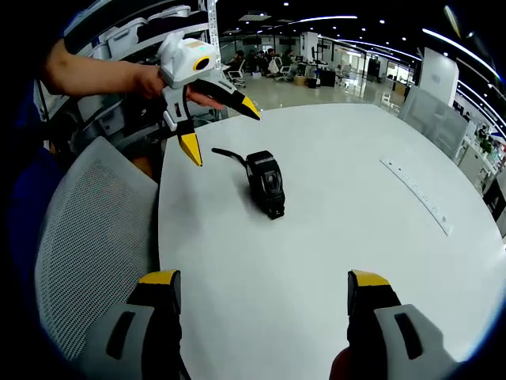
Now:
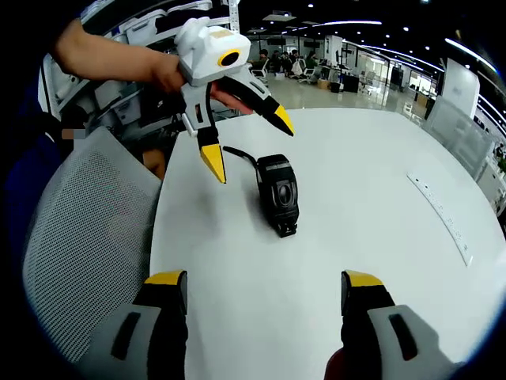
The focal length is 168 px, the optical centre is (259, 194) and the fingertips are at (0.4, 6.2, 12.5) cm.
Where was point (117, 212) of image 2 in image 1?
[118, 217]
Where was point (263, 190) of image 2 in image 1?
[253, 181]
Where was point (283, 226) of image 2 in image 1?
[273, 210]
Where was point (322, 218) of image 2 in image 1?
[306, 202]
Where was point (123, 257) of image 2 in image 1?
[127, 260]
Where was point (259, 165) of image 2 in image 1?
[249, 160]
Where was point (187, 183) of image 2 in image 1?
[183, 184]
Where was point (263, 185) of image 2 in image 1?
[253, 177]
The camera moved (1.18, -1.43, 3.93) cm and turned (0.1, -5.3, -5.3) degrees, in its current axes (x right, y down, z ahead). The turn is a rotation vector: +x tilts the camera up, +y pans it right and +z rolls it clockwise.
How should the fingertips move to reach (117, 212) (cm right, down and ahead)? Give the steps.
In image 1: (118, 217)
Lens distortion: too large to triangulate
Estimated depth: about 21.3 cm
Right of the camera: about -24.7 cm
Down from the camera: about 3.2 cm
Offset = (right, down, depth) - fingertips = (-24.7, 3.2, 21.3) - (0.4, 6.2, 12.5) = (-25.1, -3.0, 8.8) cm
Between the fingers? no
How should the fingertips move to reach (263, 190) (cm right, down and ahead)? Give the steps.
In image 1: (253, 181)
Lens distortion: small
Without the rotation = (253, 181) rotated by (-0.1, 5.3, 5.3) degrees = (270, 181)
Disparity in y = 181 - 190 = -9 px, too small to triangulate
Estimated depth: about 23.2 cm
Right of the camera = (x - centre x) * depth / focal length = (263 - 259) * 23.2 / 168 = 0.6 cm
Down from the camera = (y - centre y) * depth / focal length = (190 - 194) * 23.2 / 168 = -0.6 cm
Offset = (right, down, depth) - fingertips = (0.6, -0.6, 23.2) - (0.4, 6.2, 12.5) = (0.2, -6.8, 10.7) cm
Between the fingers? no
